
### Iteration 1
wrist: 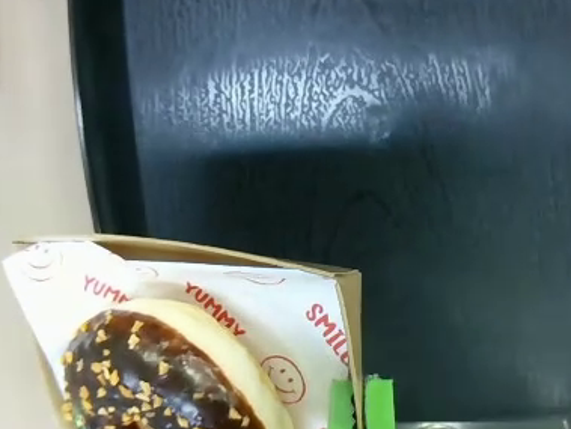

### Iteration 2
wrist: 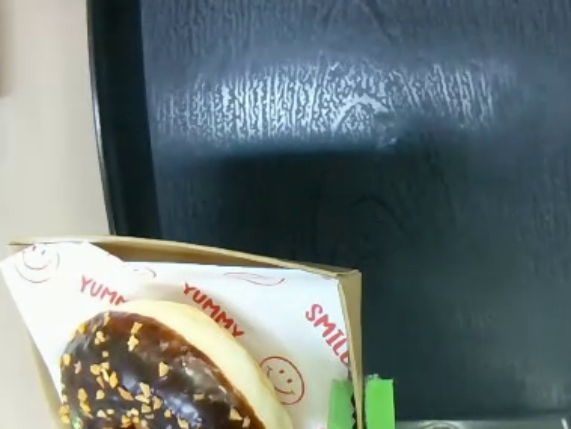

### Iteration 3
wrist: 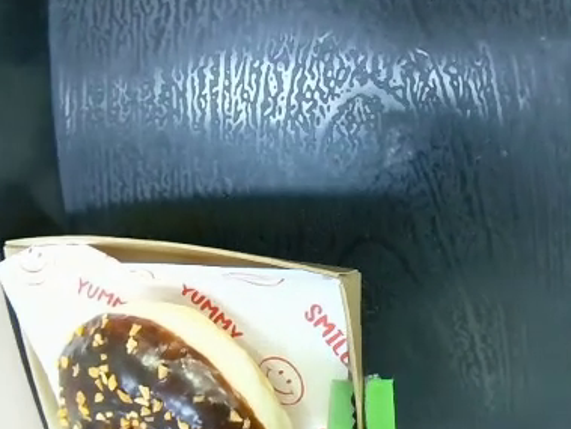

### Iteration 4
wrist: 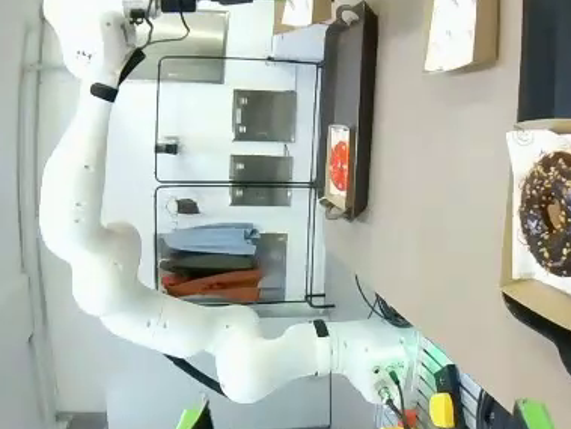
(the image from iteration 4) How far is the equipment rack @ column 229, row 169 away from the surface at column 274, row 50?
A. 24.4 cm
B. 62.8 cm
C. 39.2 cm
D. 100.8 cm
D.
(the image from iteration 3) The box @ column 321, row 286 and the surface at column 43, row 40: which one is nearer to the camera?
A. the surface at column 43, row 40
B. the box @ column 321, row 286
B.
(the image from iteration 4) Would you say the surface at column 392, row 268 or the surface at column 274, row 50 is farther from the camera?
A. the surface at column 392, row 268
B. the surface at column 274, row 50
B.
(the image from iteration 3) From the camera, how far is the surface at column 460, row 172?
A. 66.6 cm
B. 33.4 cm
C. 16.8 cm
C.
